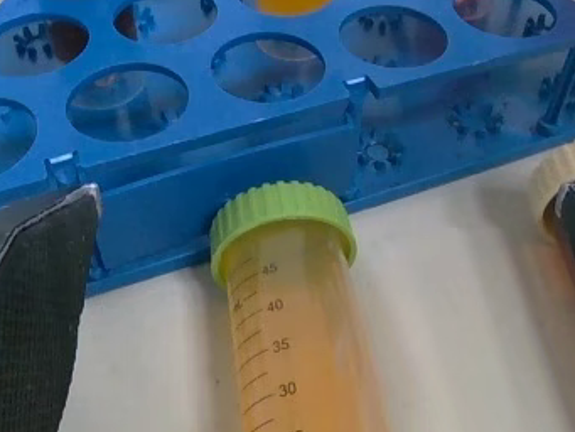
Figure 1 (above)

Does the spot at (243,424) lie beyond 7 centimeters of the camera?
yes

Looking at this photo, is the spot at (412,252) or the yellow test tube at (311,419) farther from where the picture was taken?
the spot at (412,252)

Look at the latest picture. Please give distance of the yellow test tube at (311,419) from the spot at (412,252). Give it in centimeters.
~6.7 centimeters

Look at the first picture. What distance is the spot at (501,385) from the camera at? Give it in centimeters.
~15.5 centimeters

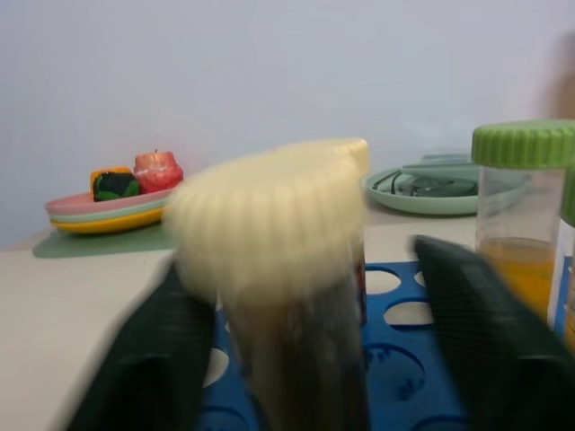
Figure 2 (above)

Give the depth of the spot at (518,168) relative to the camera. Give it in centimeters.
~11.3 centimeters

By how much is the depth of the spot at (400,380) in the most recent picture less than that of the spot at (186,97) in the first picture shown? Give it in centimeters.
4.0 centimeters

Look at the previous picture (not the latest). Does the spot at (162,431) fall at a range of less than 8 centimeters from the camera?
no

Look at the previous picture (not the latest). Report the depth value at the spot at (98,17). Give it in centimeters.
~17.7 centimeters

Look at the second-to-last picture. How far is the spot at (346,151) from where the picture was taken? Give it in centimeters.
~17.1 centimeters

